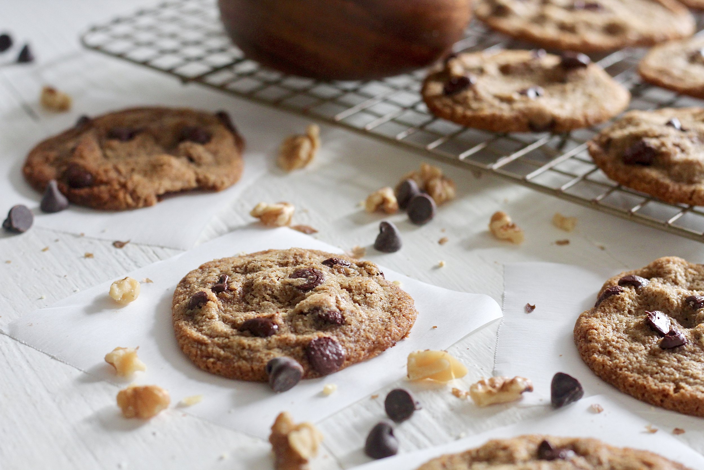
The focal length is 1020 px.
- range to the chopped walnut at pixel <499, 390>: 29.0 centimeters
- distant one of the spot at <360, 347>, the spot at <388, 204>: the spot at <388, 204>
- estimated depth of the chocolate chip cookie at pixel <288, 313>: 30.9 centimeters
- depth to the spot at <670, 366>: 29.4 centimeters
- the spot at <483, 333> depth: 31.8 centimeters
